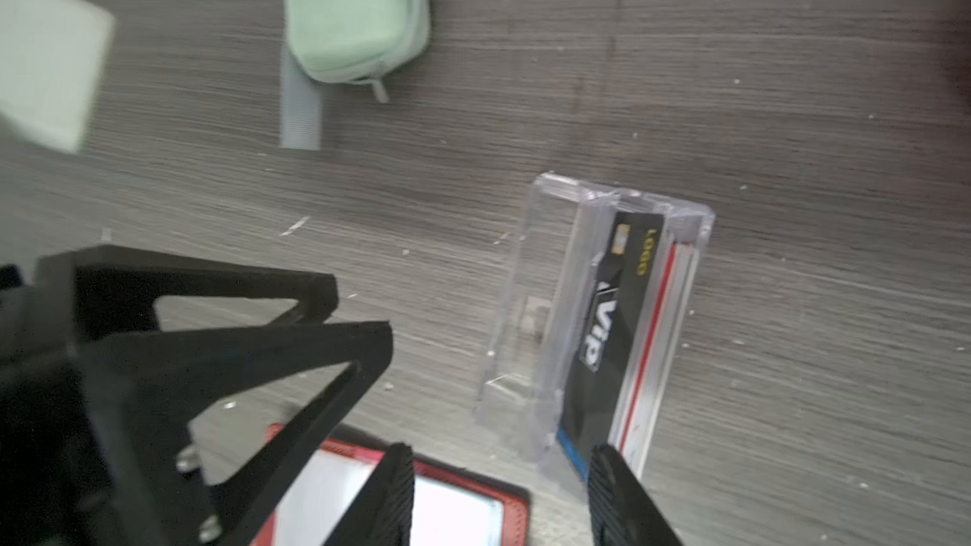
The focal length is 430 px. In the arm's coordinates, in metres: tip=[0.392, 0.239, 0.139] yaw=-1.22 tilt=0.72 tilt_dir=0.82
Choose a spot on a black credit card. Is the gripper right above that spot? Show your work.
Black credit card: pixel (625, 269)
Where the gripper would land: (574, 388)
Error right in the picture ≈ 0.022 m
Error up in the picture ≈ 0.042 m
Picture right, in the arm's axes = (cos(yaw), sin(yaw)) = (cos(-1.22), sin(-1.22)) = (0.344, -0.939)
Picture up, in the arm's axes = (-sin(yaw), cos(yaw)) = (0.939, 0.344)
Move = error right × picture right + error up × picture up = 0.022 × (0.344, -0.939) + 0.042 × (0.939, 0.344) = (0.047, -0.006) m
Goal = tip + move = (0.392, 0.239) + (0.047, -0.006) = (0.439, 0.233) m
Length of the move = √(0.047² + (-0.006)²) = 0.047 m
Lined up (within 0.02 m)? 0.047 ≥ 0.02, so no
